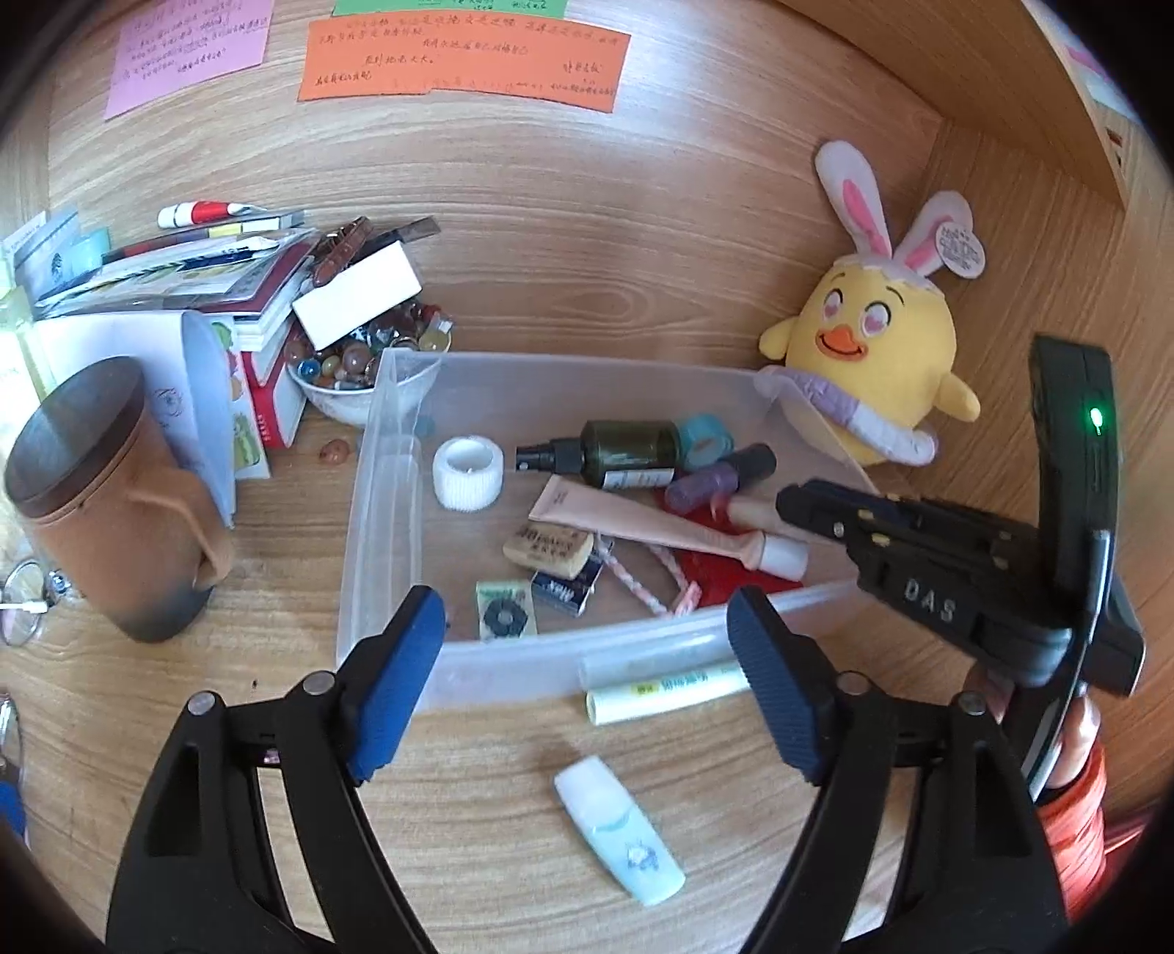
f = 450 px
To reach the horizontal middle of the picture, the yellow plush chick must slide left.
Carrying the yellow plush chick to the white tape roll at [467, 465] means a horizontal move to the left in the frame.
